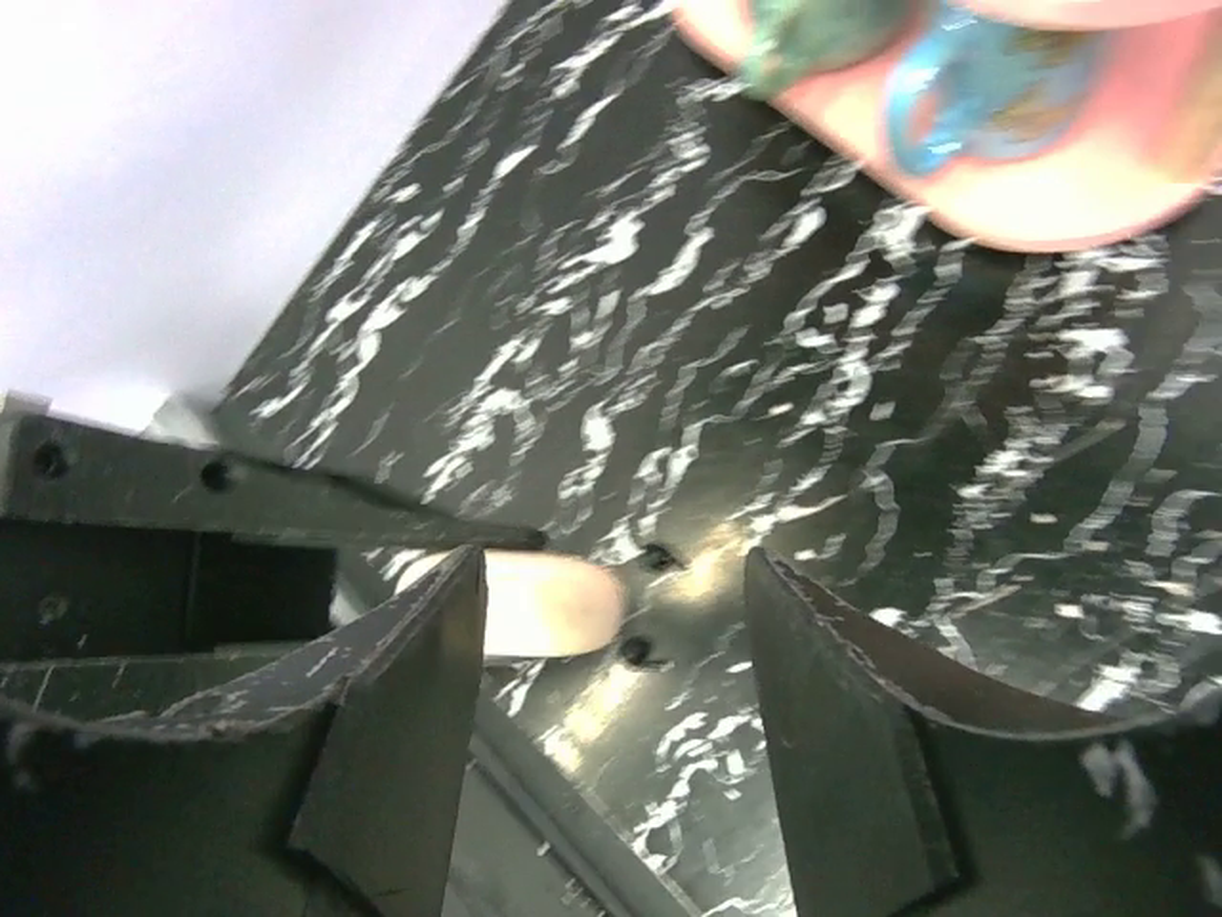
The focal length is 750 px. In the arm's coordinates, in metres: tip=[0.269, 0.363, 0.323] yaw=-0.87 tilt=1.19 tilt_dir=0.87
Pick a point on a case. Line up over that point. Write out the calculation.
Case: pixel (545, 602)
Going straight down, the gripper lands at: (823, 643)
Error right in the picture: about -0.020 m
Error up in the picture: about -0.005 m (as if seen from straight overhead; perspective puts the point's pixel above the landing spot)
Picture right, in the arm's axes = (cos(yaw), sin(yaw)) = (cos(-0.87), sin(-0.87)) = (0.645, -0.764)
Picture up, in the arm's axes = (-sin(yaw), cos(yaw)) = (0.764, 0.645)
Move = error right * picture right + error up * picture up = -0.020 * (0.645, -0.764) + (-0.005) * (0.764, 0.645) = (-0.017, 0.012) m
New position = tip + move = (0.269, 0.363) + (-0.017, 0.012) = (0.252, 0.375) m
Distance to move = sqrt((-0.017)^2 + 0.012^2) = 0.021 m
Lined up before the move (within 0.02 m)? 0.021 >= 0.02, so no
